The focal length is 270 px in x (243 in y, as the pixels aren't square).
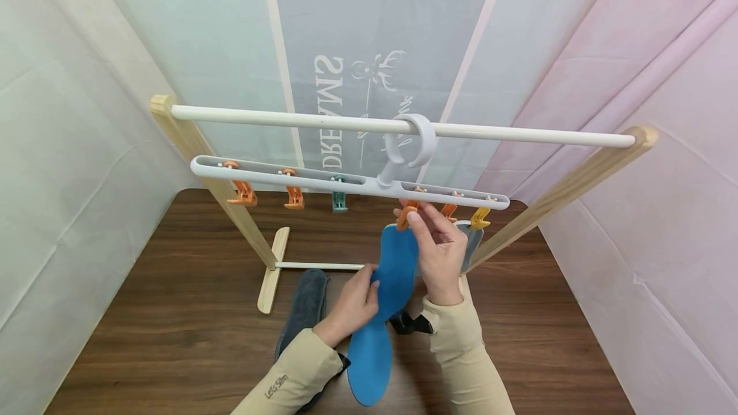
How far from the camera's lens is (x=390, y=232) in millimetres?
381

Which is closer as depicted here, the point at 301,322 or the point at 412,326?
the point at 412,326

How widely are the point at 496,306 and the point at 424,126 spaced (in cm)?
53.0

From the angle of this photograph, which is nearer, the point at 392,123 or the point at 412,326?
the point at 392,123

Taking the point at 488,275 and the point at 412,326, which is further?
the point at 488,275

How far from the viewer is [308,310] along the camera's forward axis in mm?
534

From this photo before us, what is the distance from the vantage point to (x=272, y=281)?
573mm

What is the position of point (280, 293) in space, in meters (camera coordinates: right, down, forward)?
(-0.179, 0.204, 0.568)

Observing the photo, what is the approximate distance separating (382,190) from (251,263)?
45.3cm

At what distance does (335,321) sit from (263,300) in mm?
236

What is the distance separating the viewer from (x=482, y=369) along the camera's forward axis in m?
0.329

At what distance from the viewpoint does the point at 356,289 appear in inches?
15.85

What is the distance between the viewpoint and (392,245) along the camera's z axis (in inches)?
15.41

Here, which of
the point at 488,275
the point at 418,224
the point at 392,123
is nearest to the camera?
the point at 392,123

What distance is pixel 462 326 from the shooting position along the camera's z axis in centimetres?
31.8

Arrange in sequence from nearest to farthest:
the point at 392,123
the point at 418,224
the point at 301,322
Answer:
the point at 392,123
the point at 418,224
the point at 301,322

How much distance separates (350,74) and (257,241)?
362 millimetres

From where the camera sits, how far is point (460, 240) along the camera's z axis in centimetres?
32.2

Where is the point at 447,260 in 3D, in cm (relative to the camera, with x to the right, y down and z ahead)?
(9.8, 7.0, 31.6)

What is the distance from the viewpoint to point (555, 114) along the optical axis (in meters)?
0.544

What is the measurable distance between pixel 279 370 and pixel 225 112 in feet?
1.143

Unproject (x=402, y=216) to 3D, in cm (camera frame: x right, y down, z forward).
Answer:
(4.9, 1.3, 34.7)

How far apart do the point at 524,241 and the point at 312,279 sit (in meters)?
0.565
